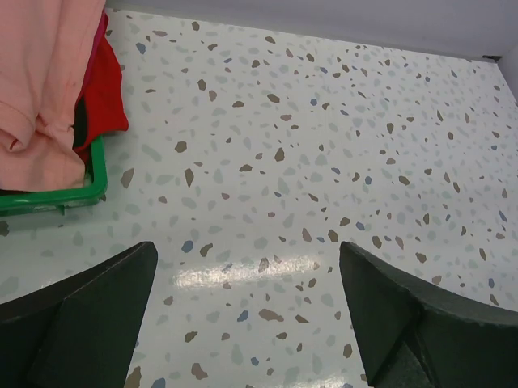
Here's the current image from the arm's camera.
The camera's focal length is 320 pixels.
right of the claw: the green tray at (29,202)?
No.

Along the tool's pointing axis, how far past the tip is the green tray (meters)? Tell me briefly.
I'd say 0.106 m.

The pink fabric at (47,34) sideways from the fingers: how far (meters)? Reply in plain English.
Roughly 0.194 m to the left for the pink fabric at (47,34).

What's the straight-line gap from fingertip to the cloth at (99,111) (meters)? Tell me briefly.
0.273 m away.

